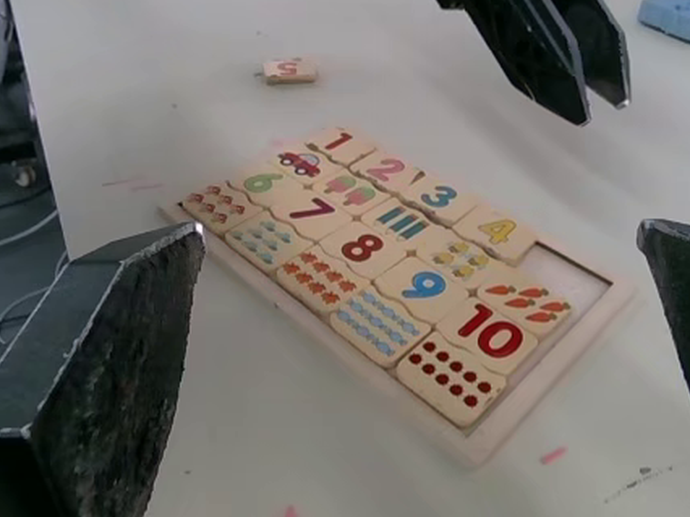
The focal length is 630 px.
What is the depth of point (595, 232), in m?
0.32
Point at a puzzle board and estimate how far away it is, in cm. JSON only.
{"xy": [449, 303], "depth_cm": 27.3}
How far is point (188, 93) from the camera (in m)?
0.43
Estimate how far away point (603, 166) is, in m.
0.37
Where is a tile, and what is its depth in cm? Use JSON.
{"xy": [438, 371], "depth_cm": 24.4}
